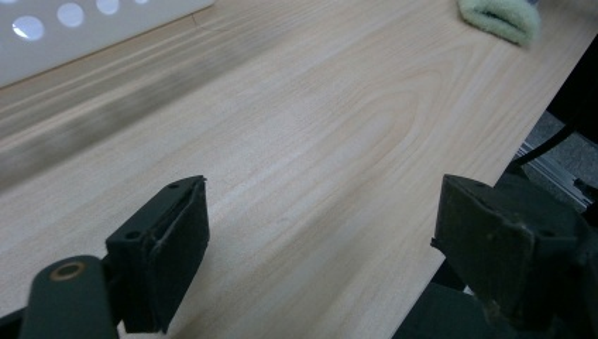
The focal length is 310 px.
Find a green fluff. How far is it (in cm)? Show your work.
Pixel: (507, 17)
Opposite edges: (470, 22), (539, 22)
Size in the image = 539 - 470 = 69 px
Physical size ~ 4.6 cm
Depth = focal length * physical size / size in the image = 310 * 4.6 / 69 = 20.7 cm
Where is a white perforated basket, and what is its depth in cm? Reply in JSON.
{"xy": [52, 30], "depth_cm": 11.6}
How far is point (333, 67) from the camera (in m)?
0.17
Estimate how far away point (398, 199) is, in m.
0.14
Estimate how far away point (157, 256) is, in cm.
6.3
